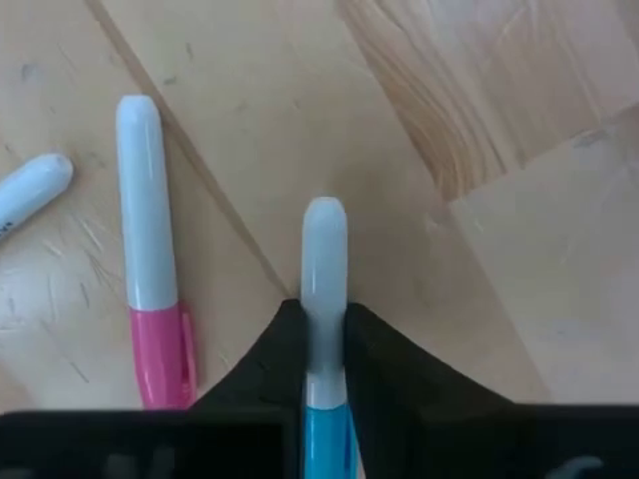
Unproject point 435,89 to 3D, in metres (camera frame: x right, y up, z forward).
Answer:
(0.021, 0.027, 0.080)

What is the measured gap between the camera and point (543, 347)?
90 millimetres

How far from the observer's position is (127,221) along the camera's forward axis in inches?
3.27

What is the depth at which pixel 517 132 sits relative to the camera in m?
0.082

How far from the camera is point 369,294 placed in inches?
3.52

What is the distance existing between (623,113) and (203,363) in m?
0.095

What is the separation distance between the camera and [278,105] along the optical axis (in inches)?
3.09

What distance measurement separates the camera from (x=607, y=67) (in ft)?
0.255

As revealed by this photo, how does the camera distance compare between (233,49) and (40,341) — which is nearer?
(233,49)

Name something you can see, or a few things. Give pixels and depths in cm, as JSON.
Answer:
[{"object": "blue-capped marker", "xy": [322, 319], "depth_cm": 8.7}]

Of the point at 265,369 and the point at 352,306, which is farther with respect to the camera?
the point at 352,306

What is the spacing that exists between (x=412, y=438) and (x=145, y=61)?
8.0 centimetres

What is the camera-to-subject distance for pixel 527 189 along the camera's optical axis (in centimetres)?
8.4

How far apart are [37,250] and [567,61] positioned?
11.0cm

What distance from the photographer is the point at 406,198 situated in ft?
0.281

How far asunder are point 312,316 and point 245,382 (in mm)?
26

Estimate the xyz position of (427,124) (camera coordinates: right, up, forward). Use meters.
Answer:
(0.020, 0.021, 0.082)
